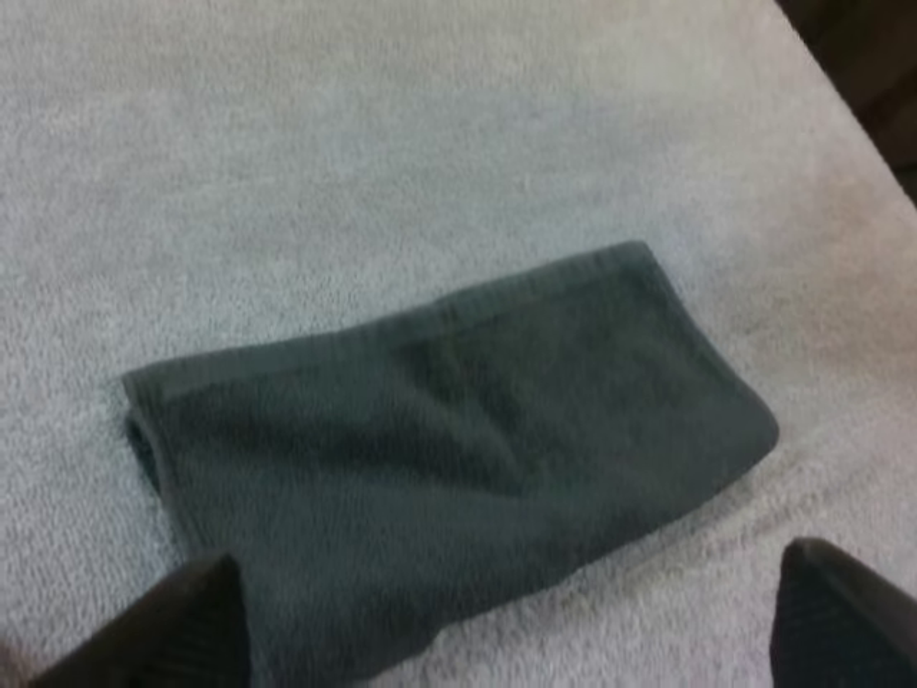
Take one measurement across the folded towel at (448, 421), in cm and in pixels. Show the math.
True size ≈ 13.1 cm
Endpoints: (394, 315), (535, 590)
Apparent size = √((535 - 394)² + (590 - 315)²) = 309 px
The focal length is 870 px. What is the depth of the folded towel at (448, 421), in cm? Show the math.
Depth = focal length · true size / apparent size = 870 · 13.1 / 309 = 36.9 cm
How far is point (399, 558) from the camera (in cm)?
33.8
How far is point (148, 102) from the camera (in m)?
0.375
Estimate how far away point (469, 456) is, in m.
0.369
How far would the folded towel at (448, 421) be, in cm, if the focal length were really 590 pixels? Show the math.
Depth = focal length · true size / apparent size = 590 · 13.1 / 309 = 25.0 cm
